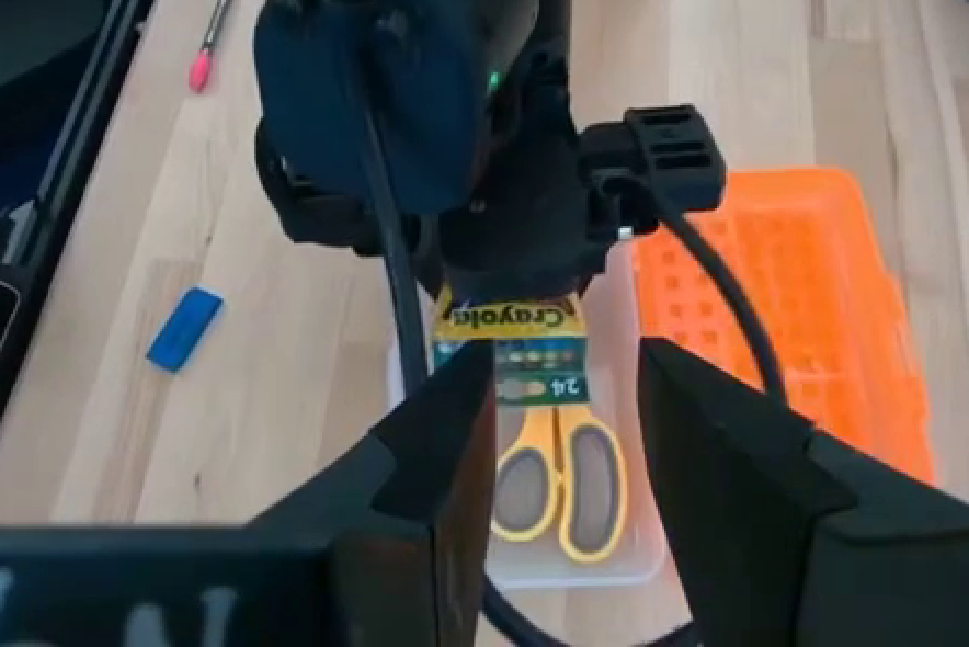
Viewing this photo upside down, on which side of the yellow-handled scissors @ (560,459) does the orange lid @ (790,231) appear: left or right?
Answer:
Left.
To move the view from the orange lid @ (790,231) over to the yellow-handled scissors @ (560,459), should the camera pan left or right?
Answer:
Left.
